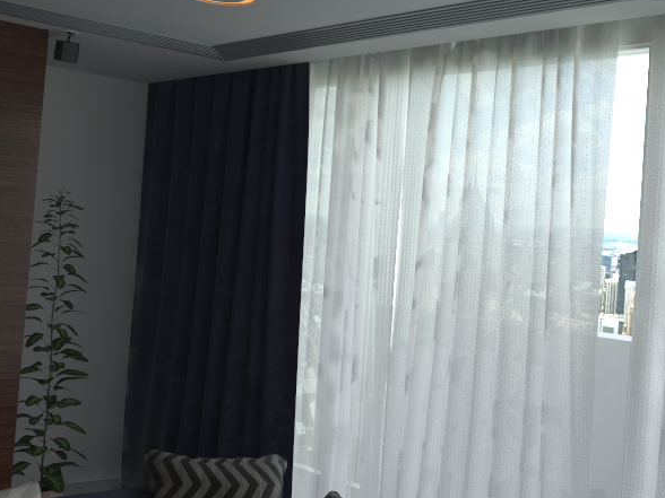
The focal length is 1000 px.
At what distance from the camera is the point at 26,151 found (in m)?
4.64

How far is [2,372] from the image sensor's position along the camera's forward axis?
4.63 meters

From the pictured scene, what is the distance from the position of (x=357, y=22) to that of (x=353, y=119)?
983mm

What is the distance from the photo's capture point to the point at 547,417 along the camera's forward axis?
12.9 feet

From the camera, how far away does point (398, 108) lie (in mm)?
4658

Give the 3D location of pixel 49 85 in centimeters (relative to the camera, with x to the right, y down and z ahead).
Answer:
(-165, -96, 579)

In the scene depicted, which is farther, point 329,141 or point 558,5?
point 329,141

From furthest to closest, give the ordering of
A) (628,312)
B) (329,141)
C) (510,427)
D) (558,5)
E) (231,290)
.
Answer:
(231,290) → (329,141) → (510,427) → (628,312) → (558,5)

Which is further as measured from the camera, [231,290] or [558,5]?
[231,290]

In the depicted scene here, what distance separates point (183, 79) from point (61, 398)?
2022 millimetres

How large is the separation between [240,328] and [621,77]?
96.9 inches

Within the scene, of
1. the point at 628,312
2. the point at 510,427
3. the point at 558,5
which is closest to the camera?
the point at 558,5

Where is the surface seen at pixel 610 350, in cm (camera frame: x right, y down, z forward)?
(108, 39, 389)

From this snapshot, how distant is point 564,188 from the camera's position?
12.9ft

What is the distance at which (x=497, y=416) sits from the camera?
4.11m

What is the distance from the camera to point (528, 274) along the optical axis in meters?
4.11

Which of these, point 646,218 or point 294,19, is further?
point 294,19

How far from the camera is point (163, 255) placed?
19.9 feet

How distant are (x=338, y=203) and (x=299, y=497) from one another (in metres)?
1.50

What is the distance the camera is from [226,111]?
561 cm

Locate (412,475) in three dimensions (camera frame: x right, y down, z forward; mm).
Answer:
(357, 1013, 4511)

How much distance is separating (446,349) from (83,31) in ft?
7.26

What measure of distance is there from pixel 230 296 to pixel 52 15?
1.87 m
